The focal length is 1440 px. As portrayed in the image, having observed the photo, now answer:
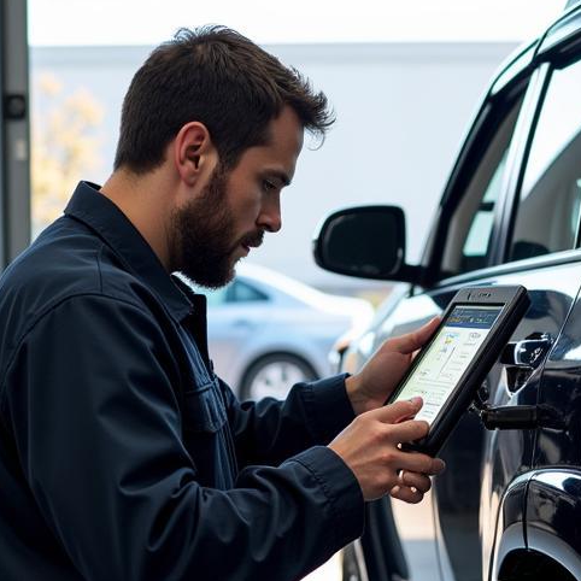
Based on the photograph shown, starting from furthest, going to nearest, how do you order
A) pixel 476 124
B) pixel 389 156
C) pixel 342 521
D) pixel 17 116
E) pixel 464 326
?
1. pixel 389 156
2. pixel 17 116
3. pixel 476 124
4. pixel 464 326
5. pixel 342 521

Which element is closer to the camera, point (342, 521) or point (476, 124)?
point (342, 521)

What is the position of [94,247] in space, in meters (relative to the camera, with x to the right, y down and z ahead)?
(-0.21, -0.04, 1.53)

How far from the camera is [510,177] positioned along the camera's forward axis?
2.47 meters

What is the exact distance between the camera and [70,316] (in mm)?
1390

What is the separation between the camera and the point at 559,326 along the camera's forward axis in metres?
1.69

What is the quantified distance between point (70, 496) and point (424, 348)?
638 millimetres

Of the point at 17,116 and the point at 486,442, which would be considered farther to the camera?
the point at 17,116

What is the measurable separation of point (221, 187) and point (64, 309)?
27 centimetres

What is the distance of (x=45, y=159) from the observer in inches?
219

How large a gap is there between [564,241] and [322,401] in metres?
0.53

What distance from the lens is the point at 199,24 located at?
1752mm

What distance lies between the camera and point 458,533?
2206 millimetres

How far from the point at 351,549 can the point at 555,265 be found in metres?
1.60

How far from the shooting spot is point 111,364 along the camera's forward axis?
1.37m

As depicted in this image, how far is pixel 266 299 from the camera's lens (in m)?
9.32

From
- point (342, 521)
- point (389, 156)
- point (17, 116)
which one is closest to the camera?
point (342, 521)

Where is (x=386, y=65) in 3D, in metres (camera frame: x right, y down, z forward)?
(0.65, -1.52, 9.80)

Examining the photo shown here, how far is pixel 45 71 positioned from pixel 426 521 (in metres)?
3.74

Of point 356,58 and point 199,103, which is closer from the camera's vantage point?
point 199,103

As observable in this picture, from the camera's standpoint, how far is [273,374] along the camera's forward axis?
928 centimetres

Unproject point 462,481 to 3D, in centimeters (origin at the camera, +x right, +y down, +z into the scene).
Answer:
(26, 29, 215)

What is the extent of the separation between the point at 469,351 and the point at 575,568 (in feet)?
0.94
